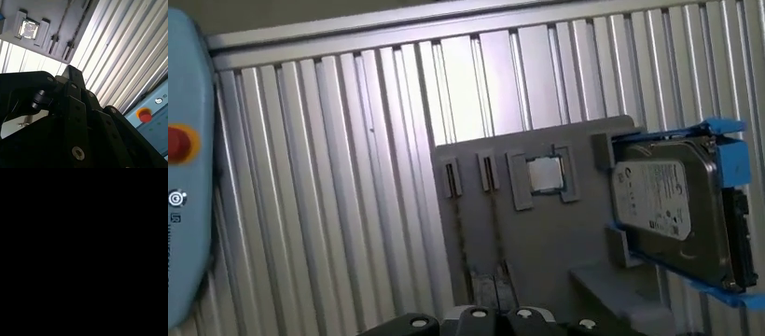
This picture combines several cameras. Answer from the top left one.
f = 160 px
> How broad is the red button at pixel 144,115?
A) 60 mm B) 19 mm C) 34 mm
C
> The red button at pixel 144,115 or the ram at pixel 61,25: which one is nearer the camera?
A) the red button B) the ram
B
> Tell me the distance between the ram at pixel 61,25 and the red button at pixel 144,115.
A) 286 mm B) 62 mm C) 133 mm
A
